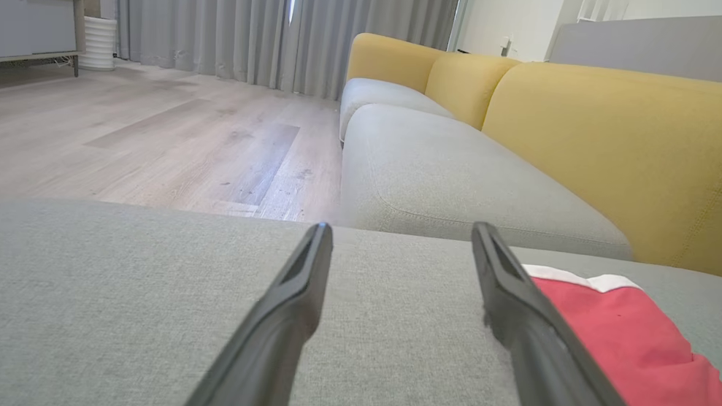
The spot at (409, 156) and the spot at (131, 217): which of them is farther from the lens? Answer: Looks like the spot at (409, 156).
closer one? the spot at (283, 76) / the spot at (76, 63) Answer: The closer one is the spot at (76, 63).
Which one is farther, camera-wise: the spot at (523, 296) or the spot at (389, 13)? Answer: The spot at (389, 13).
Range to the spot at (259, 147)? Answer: Around 1.80 m.
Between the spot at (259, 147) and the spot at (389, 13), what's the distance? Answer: It's about 2.22 m.
